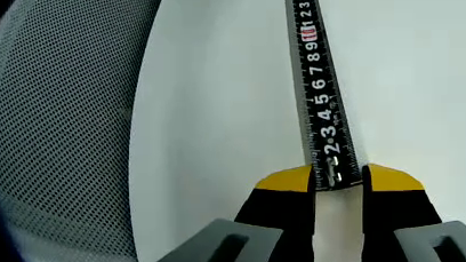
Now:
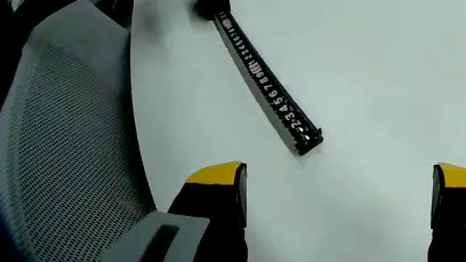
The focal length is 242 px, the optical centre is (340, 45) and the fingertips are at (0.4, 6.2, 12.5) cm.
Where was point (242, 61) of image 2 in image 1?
[295, 16]
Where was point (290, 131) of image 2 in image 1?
[320, 153]
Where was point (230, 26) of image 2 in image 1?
out of view
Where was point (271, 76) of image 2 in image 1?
[326, 54]
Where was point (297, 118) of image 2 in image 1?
[338, 140]
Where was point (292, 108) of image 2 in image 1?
[338, 120]
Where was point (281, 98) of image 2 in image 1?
[327, 98]
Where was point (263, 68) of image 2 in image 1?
[319, 37]
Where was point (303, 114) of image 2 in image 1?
[348, 138]
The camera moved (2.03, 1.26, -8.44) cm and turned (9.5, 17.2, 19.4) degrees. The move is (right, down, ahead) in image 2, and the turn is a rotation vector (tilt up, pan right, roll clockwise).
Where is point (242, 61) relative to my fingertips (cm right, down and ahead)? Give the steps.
Same point in image 1: (295, 16)
Lens distortion: too large to triangulate
Estimated depth ≈ 24.8 cm
Right of the camera ≈ -10.6 cm
Down from the camera ≈ 1.7 cm
Offset = (right, down, depth) - fingertips = (-10.6, 1.7, 24.8) - (0.4, 6.2, 12.5) = (-11.0, -4.5, 12.3) cm
Between the fingers? no
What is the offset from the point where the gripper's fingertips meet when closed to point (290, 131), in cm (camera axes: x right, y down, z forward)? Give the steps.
Same point in image 1: (320, 153)
Lens distortion: small
With the camera's turn undone = (320, 153) rotated by (-9.5, -17.2, -19.4) degrees = (290, 226)
Disparity in y = 226 - 131 = 95 px
Pixels from centre = 226 - 45 = 181 px
Depth = (focal length * move down - pixels from centre * move ahead) / disparity = (242 * 1.26 - 181 * (-8.44)) / 95 = (304.92 - (-1527.64)) / 95 = 1832.56 / 95 = 19.3 cm
Right of the camera ≈ -4.2 cm
Down from the camera ≈ 7.3 cm
Offset = (right, down, depth) - fingertips = (-4.2, 7.3, 19.3) - (0.4, 6.2, 12.5) = (-4.6, 1.1, 6.8) cm
Between the fingers? no
